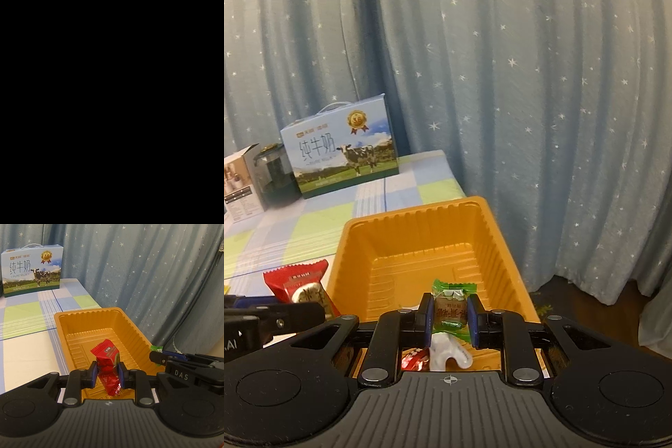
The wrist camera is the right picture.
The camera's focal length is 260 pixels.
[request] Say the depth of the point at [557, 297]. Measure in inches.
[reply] 44.8 in.
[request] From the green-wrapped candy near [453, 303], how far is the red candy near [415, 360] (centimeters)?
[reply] 14.6 cm.
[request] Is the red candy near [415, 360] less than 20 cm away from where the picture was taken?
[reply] No.
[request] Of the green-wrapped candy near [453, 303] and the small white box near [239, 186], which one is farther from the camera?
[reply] The small white box.
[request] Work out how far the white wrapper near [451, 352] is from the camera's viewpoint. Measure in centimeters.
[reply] 23.1 cm.
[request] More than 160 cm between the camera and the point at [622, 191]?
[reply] No.
